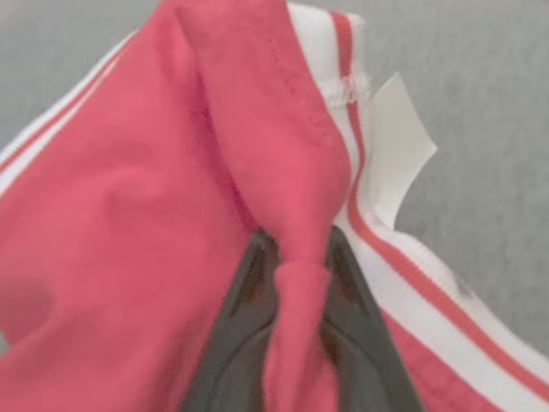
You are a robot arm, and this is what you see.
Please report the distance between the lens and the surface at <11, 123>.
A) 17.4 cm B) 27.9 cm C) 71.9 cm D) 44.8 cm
A
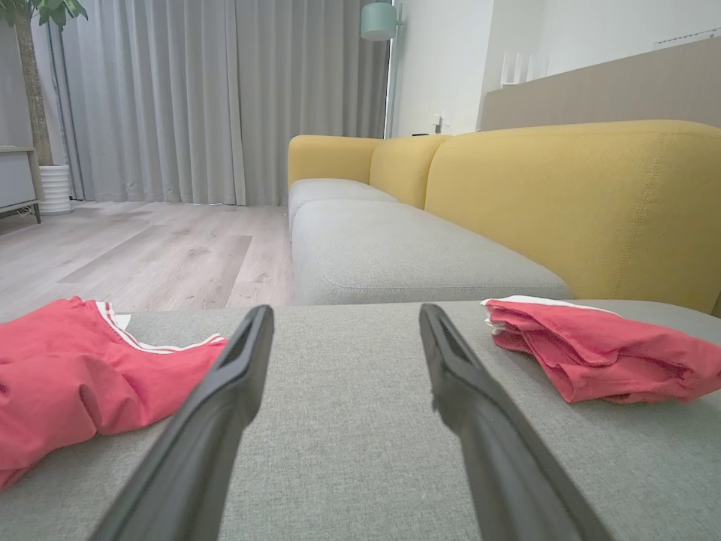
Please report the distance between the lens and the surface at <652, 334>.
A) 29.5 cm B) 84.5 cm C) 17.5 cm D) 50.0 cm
A
